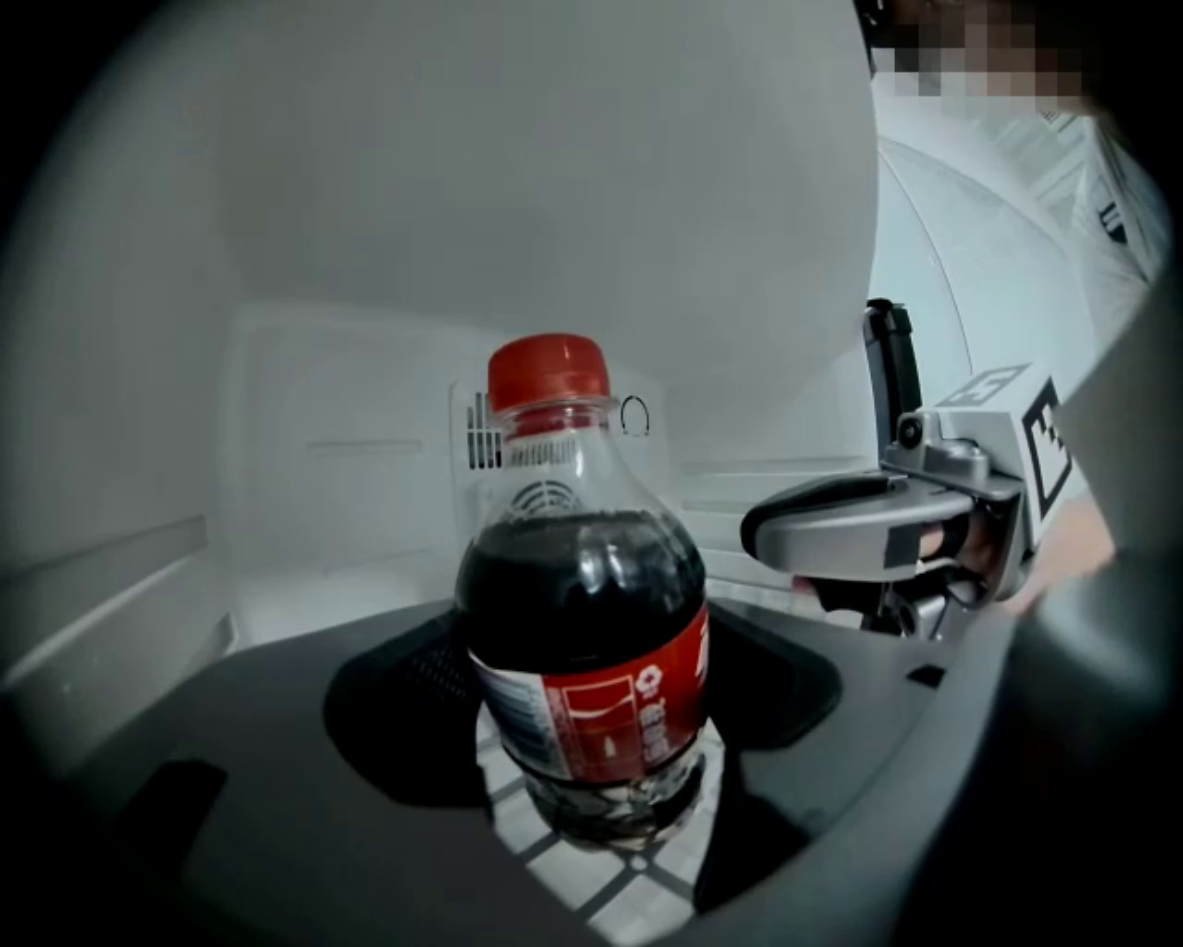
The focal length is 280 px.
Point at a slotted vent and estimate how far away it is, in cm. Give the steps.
Position in the image: (483, 435)
Opposite edges: (485, 394), (485, 468)
Apparent size = 468 − 394 = 74 px
Physical size ≈ 4.4 cm
Distance from the camera = focal length × physical size ÷ apparent size = 280 × 4.4 ÷ 74 = 16.6 cm
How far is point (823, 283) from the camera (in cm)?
11.3
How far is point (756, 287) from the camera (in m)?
0.128
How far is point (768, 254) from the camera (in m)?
0.098
